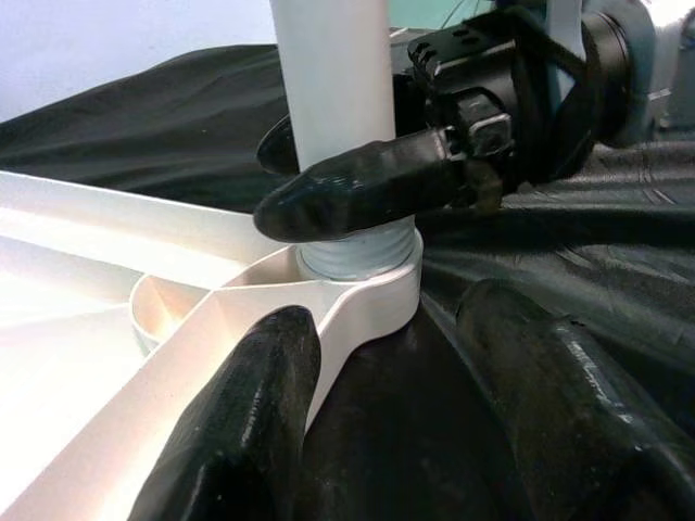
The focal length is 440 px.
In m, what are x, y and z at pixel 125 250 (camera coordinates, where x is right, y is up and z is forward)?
(-0.117, 0.005, 0.228)

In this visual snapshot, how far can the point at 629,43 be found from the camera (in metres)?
0.13

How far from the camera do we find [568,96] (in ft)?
0.43

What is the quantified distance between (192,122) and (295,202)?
0.31 metres

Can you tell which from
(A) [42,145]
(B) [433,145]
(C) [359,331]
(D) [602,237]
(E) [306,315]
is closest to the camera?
(E) [306,315]

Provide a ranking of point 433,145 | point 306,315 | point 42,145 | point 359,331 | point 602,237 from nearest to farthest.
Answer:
point 306,315
point 433,145
point 359,331
point 602,237
point 42,145

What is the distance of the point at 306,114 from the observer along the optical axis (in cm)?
13.6

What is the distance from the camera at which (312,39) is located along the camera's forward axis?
4.82 inches

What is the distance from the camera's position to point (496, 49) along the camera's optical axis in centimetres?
13.4

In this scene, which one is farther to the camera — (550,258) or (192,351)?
(550,258)

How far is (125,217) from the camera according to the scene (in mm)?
230

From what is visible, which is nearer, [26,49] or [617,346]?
[617,346]

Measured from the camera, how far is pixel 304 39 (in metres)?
0.12

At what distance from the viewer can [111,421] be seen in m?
0.12

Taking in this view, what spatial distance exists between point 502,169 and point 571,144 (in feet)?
0.07

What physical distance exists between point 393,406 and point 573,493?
10.5 cm

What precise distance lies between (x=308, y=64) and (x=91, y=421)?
0.376 feet

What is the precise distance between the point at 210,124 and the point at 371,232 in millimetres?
299

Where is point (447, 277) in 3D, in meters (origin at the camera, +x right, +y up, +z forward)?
(0.046, -0.008, 0.212)

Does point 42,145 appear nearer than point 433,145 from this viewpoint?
No

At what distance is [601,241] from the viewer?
0.22 meters

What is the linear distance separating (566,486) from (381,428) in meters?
0.10

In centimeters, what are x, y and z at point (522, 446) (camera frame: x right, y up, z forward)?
(3.0, -3.3, 7.7)
